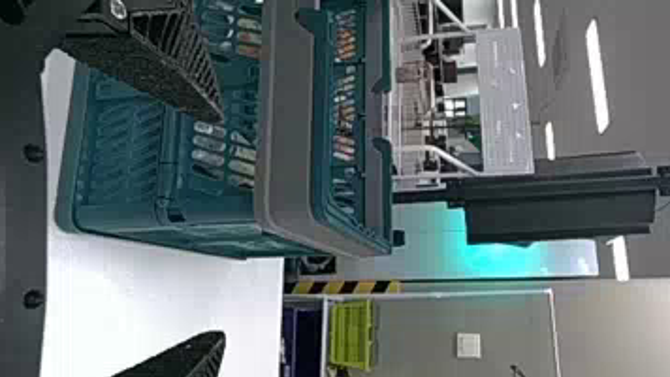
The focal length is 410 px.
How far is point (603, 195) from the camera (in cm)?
153.3
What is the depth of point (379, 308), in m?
2.262
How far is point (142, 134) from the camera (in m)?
0.368
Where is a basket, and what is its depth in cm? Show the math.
Pixel: (352, 313)
Opposite edges: (351, 302), (351, 366)
Span in pixels = 366 - 302 = 64 px
Physical span ≈ 30.5 cm
Distance = focal length * physical span / span in pixels = 410 * 30.5 / 64 = 195.4 cm
